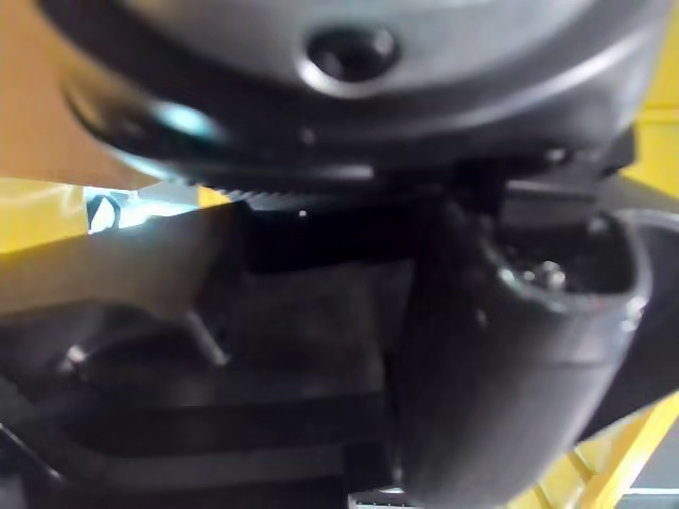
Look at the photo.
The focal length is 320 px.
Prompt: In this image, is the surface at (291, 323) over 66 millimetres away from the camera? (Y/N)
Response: Y

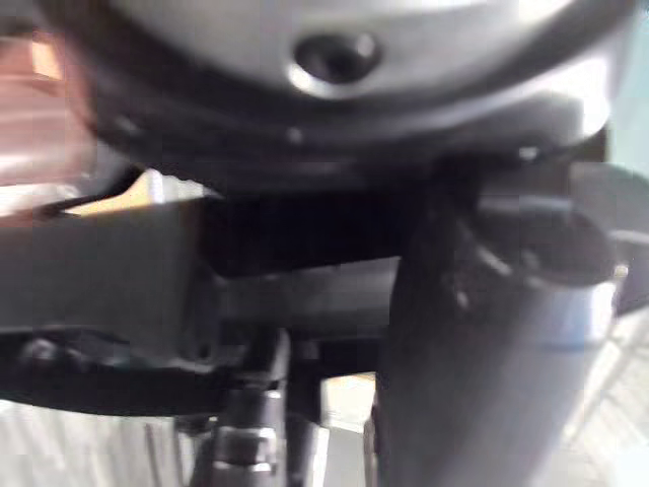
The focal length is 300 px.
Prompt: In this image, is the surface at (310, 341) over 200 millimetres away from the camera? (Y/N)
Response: N

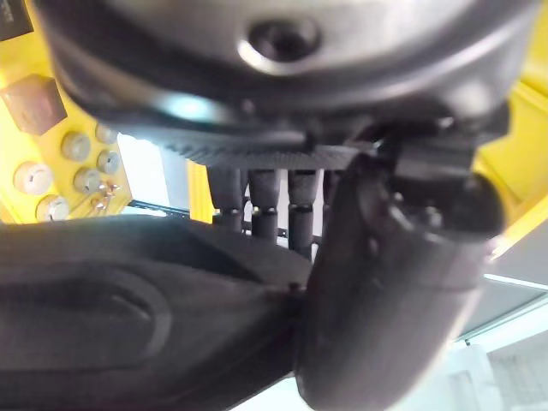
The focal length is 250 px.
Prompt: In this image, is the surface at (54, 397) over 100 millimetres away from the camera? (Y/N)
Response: N

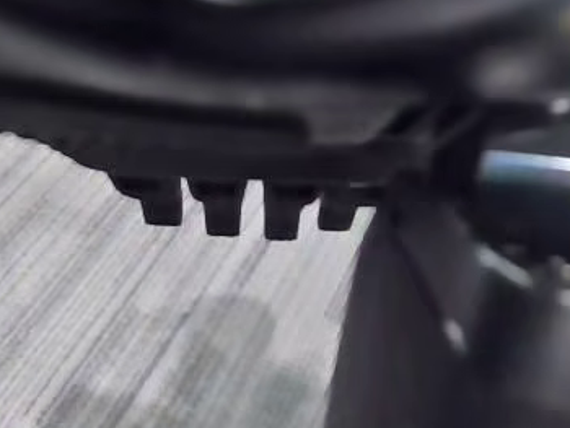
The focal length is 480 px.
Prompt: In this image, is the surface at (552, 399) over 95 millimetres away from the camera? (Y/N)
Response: N

